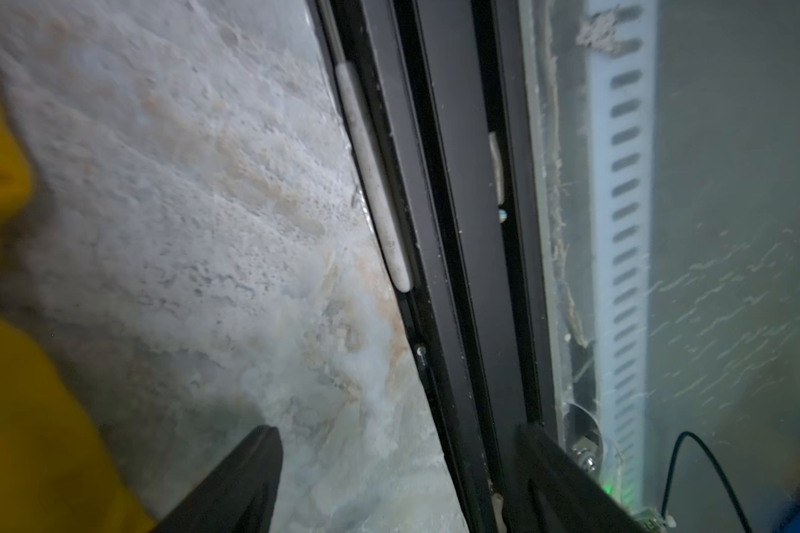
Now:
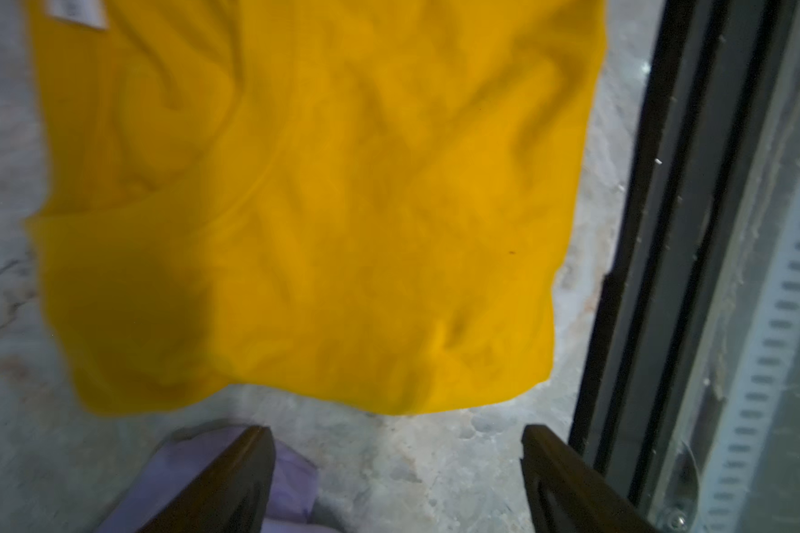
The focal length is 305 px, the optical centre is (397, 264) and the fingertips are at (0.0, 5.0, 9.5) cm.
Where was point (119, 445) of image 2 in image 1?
out of view
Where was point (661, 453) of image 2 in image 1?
[551, 422]
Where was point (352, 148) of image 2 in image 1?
out of view
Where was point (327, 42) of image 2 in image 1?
out of view
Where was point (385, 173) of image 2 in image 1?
out of view
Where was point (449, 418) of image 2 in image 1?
out of view
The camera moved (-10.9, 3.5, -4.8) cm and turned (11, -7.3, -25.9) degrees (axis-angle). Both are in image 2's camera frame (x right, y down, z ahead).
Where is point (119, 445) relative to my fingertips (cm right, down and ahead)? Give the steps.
Same point in image 1: out of view, so can't triangulate
Estimated depth ~ 14.4 cm
Right of the camera ~ -13.2 cm
Down from the camera ~ 8.1 cm
Offset = (right, down, depth) - fingertips = (-13.2, 8.1, 14.4) - (0.0, 5.0, 9.5) = (-13.2, 3.1, 4.9) cm
Between the fingers? no
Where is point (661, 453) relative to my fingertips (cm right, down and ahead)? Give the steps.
Same point in image 1: (551, 422)
Lens distortion: small
Without the rotation = (551, 422) rotated by (-11, 7.3, 25.9) degrees = (510, 596)
Parallax in x = 510 - 661 = -151 px
Pixels from centre = 510 - 397 = 113 px
Depth = (focal length * move right - pixels from centre * move ahead) / parallax = (305 * (-10.9) - 113 * (-4.8)) / (-151) = (-3324.5 - (-542.4)) / (-151) = -2782.1 / (-151) = 18.4 cm
Right of the camera ~ 16.0 cm
Down from the camera ~ 10.8 cm
Offset = (right, down, depth) - fingertips = (16.0, 10.8, 18.4) - (0.0, 5.0, 9.5) = (16.0, 5.8, 8.9) cm
Between the fingers? no
